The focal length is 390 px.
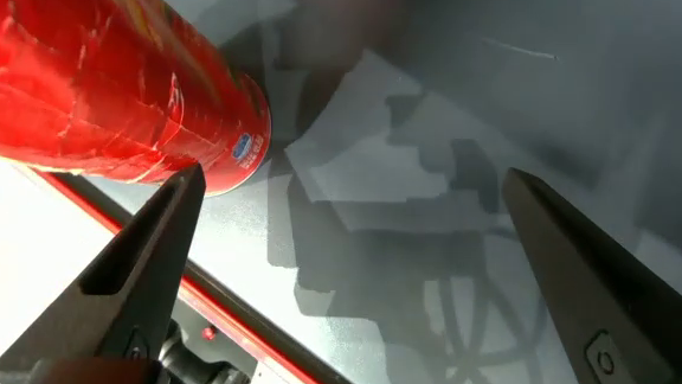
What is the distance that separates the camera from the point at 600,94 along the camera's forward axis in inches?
7.78

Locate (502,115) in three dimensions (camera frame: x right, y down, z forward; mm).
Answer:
(82, -39, 197)

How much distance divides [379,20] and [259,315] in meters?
0.164

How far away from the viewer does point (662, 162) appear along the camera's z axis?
192 mm

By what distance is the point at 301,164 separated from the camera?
19.2cm

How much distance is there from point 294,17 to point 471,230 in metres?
0.146

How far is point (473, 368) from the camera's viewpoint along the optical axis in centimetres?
17.7

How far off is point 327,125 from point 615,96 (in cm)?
14.6

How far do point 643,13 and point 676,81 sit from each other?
0.124ft

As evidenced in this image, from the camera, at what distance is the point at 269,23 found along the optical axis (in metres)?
0.209

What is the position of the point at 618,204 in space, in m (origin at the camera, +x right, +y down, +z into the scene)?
(0.134, 0.006, 0.189)

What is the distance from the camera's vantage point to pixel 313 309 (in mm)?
181

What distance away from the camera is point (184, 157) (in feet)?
0.394

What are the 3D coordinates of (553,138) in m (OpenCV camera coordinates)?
(0.106, -0.027, 0.195)

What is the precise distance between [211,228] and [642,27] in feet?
0.784

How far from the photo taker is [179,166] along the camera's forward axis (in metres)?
0.121

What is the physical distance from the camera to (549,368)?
0.177 meters

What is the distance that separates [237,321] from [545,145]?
6.87 inches
